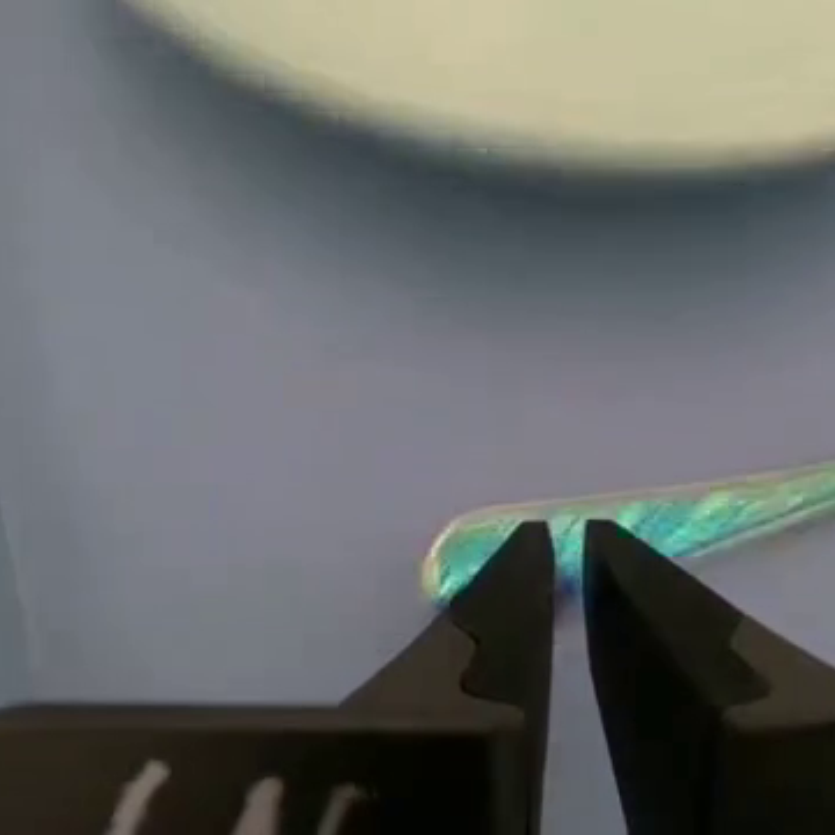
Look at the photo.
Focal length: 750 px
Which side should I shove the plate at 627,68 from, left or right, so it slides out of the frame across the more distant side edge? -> right
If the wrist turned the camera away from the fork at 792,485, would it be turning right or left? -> left
